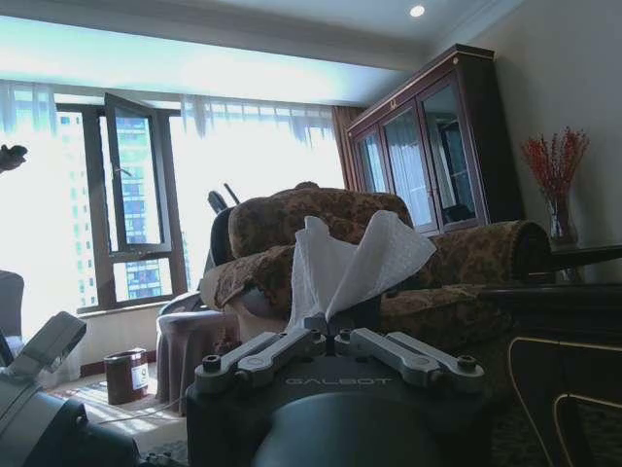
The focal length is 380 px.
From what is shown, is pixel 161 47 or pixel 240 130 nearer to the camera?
pixel 161 47

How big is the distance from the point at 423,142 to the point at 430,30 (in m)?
1.012

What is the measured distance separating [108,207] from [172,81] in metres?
1.205

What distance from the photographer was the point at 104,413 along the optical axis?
1866 mm

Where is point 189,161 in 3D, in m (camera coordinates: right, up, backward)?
(-1.061, 0.671, -3.446)

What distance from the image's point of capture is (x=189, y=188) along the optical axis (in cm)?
350.2

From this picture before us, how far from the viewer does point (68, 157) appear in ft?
10.387

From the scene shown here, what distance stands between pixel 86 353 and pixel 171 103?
2251mm

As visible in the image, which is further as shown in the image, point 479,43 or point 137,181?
point 137,181

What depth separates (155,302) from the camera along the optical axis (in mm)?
3280

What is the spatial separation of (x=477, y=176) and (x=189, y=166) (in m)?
2.439

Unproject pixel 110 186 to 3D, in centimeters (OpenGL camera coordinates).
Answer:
(-169.0, 42.9, -326.7)

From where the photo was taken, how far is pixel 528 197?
9.042 feet

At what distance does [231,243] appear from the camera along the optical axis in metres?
1.633

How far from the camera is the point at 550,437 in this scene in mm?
687

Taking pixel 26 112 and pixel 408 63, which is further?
pixel 408 63

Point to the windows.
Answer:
(126,224)

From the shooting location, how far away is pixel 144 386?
2.088 m
